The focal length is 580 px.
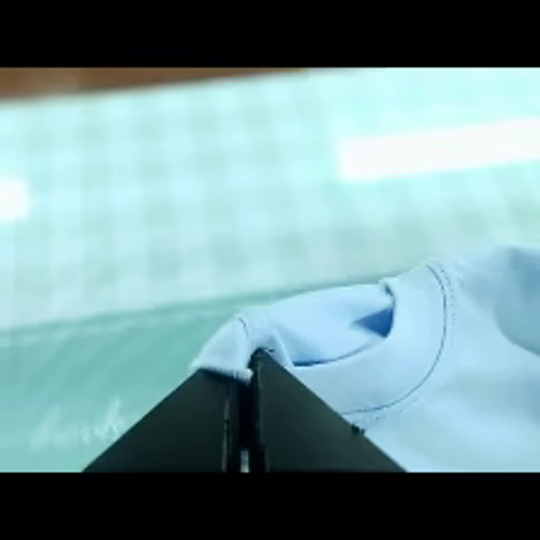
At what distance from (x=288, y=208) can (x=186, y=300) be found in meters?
0.181

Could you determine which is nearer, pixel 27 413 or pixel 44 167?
pixel 27 413

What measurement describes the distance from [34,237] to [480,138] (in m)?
0.612

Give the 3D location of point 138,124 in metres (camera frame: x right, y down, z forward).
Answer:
(-0.158, -0.217, 0.811)

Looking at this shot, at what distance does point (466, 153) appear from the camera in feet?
2.607

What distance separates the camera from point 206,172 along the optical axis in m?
0.771

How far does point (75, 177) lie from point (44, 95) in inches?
6.40

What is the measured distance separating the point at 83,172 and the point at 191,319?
26.4cm

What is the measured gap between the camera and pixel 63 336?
0.652m

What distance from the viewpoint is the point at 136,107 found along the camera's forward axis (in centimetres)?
82.5

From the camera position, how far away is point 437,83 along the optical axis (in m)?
0.863

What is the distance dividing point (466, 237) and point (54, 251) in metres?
0.510

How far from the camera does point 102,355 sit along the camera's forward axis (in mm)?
641

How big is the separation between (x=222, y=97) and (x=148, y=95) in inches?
4.25

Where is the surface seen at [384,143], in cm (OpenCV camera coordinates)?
(18.4, -18.8, 80.1)

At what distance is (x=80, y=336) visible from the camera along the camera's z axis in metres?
0.652

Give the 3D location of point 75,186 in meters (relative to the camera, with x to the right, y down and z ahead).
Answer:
(-0.229, -0.120, 0.754)

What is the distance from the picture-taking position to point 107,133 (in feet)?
2.625

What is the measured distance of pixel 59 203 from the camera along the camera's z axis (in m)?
0.740

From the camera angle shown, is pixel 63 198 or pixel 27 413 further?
pixel 63 198

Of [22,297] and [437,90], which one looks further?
[437,90]
